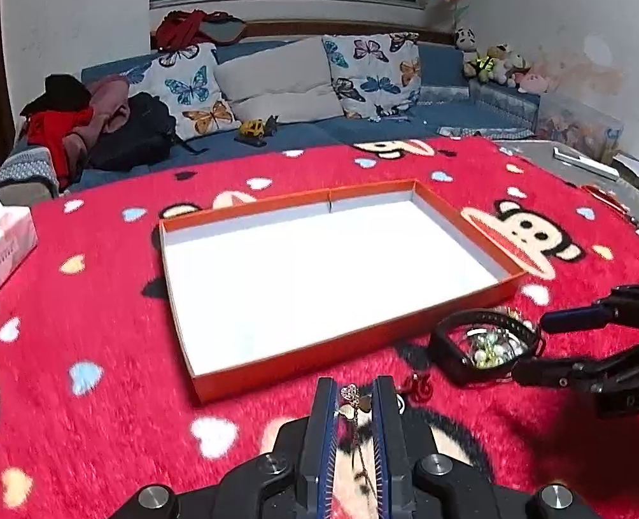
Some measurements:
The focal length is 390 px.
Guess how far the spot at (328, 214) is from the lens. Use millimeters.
439 millimeters.
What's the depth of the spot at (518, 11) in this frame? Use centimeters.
194.4 centimeters.
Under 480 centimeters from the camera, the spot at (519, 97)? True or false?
True.
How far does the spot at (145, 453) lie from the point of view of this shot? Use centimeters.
21.2 centimeters.
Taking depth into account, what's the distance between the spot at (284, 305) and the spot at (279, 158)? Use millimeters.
315 millimeters.
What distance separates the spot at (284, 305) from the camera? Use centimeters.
32.3 centimeters.
